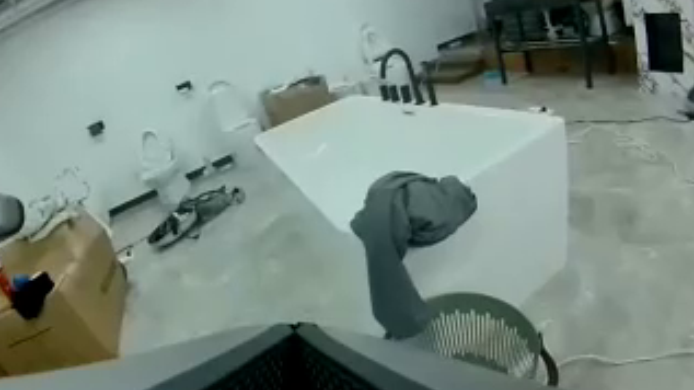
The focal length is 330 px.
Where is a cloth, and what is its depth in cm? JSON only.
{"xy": [410, 211], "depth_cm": 63.1}
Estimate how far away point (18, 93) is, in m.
2.93
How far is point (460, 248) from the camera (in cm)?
77.0
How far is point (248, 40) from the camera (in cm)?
360.0
